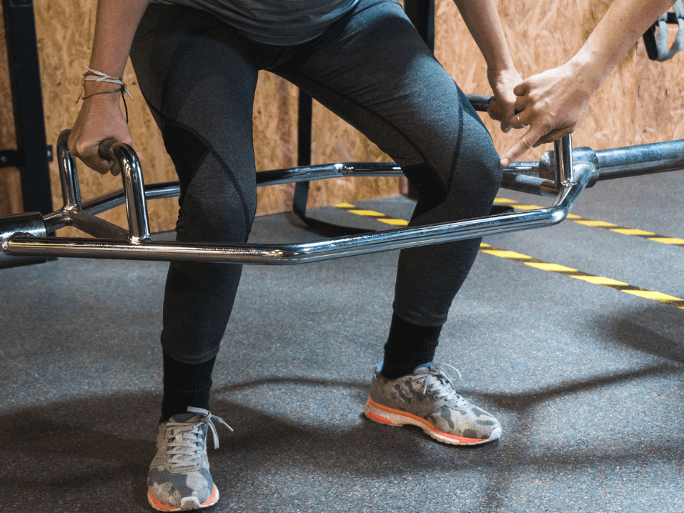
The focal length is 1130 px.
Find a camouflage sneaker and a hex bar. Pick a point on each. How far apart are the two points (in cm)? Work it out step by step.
Camouflage sneaker: pixel (430, 406), depth ≈ 195.6 cm
Hex bar: pixel (306, 248), depth ≈ 149.9 cm
Gap in the image plane ≈ 34.2 cm
Depth gap = 195.6 − 149.9 = 45.7 cm
Distance = √(gap in the image plane² + depth gap²) = √(34.2² + 45.7²) = 57.1 cm
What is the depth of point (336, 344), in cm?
240.8
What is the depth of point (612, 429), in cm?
198.1
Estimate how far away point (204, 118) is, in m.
1.621
